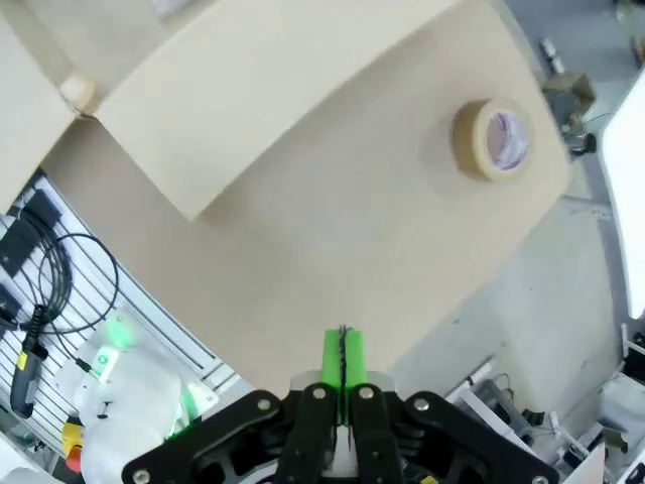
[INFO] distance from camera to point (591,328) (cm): 208.8
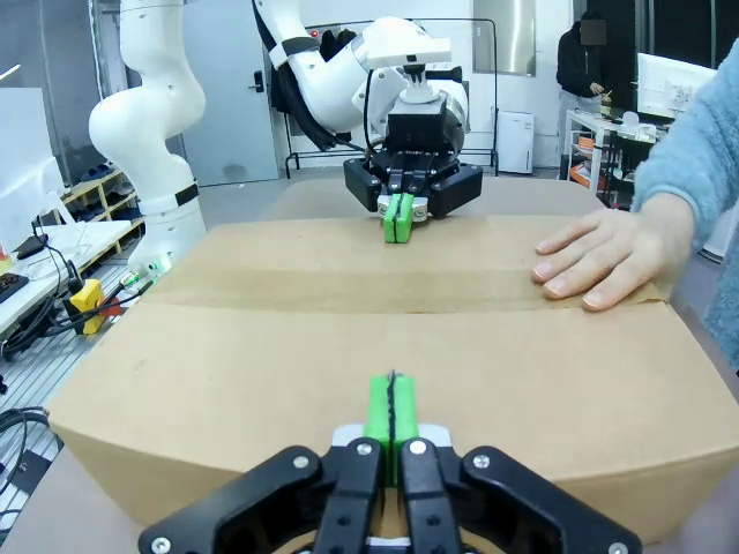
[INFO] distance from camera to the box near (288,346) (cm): 20.3
